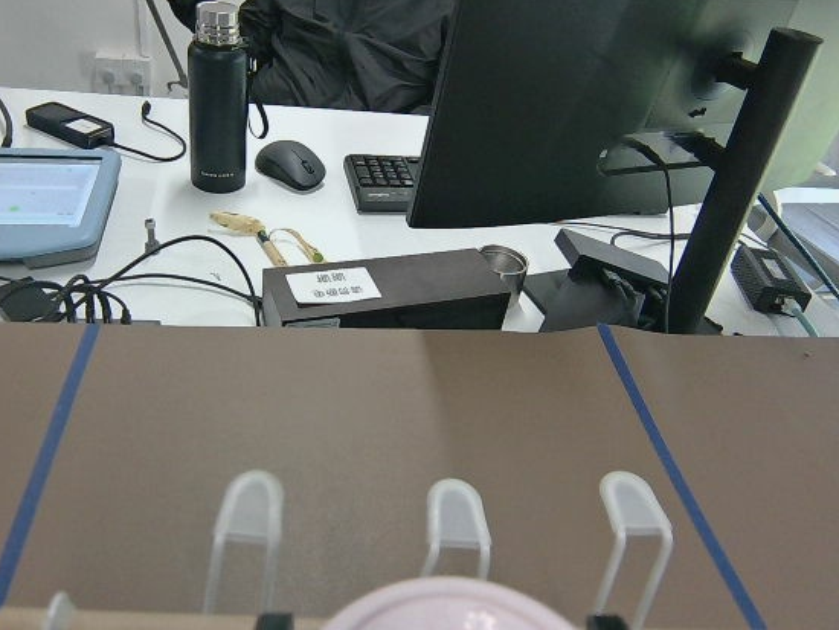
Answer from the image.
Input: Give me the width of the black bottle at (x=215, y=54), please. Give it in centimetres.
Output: Something like 6.6 cm.
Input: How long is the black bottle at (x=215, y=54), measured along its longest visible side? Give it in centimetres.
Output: Probably 22.8 cm.
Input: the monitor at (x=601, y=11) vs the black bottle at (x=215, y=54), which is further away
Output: I think the black bottle.
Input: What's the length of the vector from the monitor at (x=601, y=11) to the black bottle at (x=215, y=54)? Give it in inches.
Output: Just about 17.6 in.
